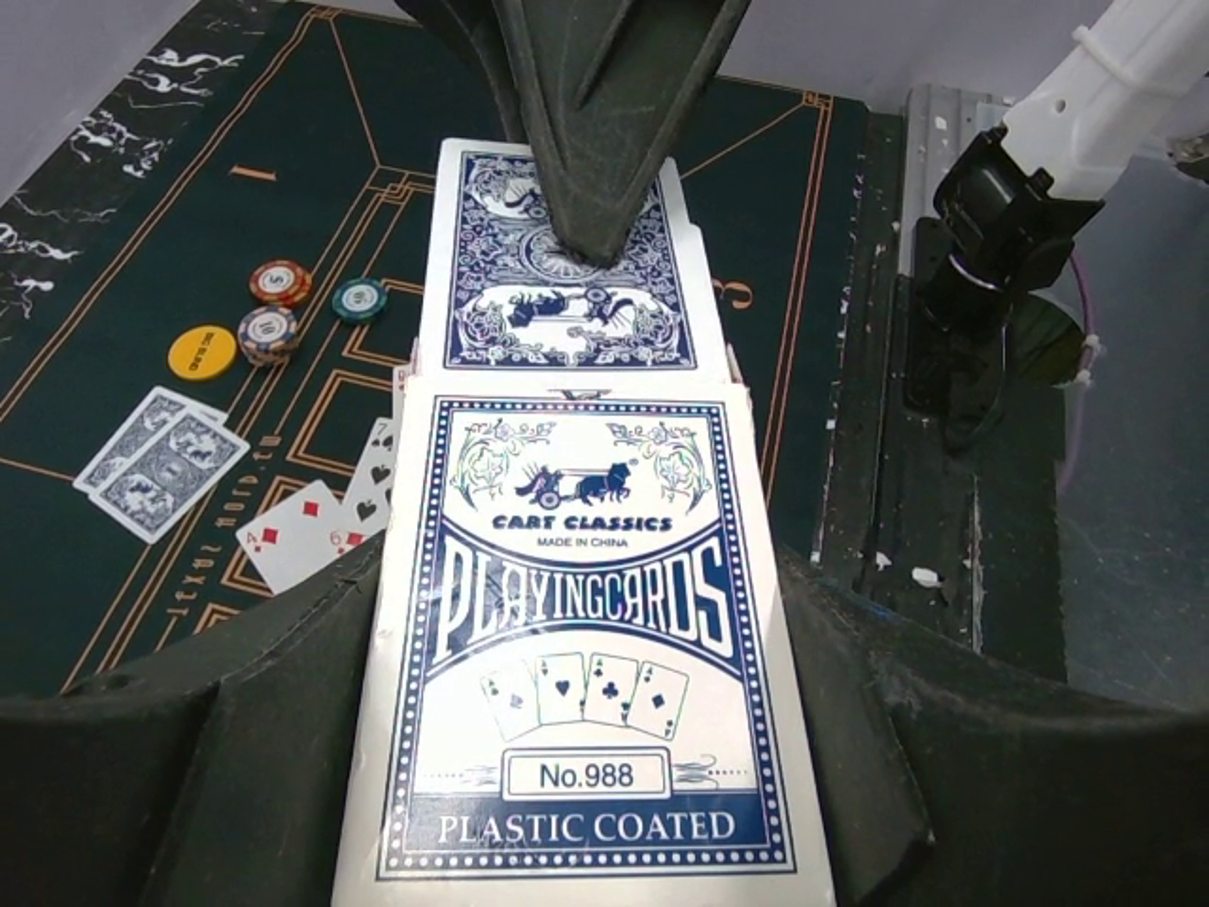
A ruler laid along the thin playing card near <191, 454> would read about 8.7cm.
